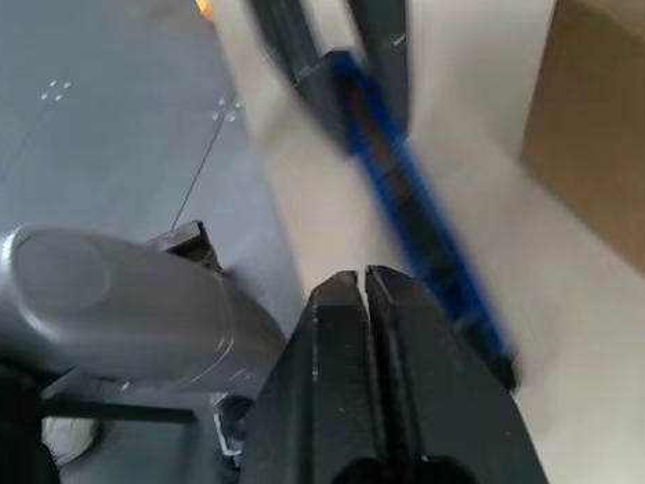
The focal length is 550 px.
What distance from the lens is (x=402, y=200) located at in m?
0.16

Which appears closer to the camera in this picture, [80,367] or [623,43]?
[623,43]

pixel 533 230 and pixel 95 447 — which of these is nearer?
pixel 533 230

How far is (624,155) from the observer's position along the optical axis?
0.12 metres

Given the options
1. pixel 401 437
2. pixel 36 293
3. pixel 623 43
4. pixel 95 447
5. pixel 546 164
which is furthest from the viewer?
pixel 95 447

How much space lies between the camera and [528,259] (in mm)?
152

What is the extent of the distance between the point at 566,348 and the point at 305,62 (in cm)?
10.7

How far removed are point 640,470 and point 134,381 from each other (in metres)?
0.34

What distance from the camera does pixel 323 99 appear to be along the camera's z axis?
0.537ft

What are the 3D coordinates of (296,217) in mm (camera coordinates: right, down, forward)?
(-8, -8, 171)

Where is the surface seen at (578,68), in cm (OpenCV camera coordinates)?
(5.8, -4.0, 12.2)

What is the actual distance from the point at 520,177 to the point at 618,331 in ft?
0.17

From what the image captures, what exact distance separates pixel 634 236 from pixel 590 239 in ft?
0.05

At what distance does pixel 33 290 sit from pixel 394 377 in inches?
11.11

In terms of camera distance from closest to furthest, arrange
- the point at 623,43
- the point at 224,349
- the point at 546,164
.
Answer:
the point at 623,43 < the point at 546,164 < the point at 224,349

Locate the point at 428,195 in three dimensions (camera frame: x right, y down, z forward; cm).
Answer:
(3.1, -1.4, 15.9)

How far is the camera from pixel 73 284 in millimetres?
314

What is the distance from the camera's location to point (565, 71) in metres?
0.13

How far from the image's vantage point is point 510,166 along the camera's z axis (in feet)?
0.54

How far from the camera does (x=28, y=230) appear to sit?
0.31 meters

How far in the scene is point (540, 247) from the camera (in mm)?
153

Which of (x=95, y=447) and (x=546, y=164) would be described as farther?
(x=95, y=447)

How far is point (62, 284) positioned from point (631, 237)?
0.933 feet
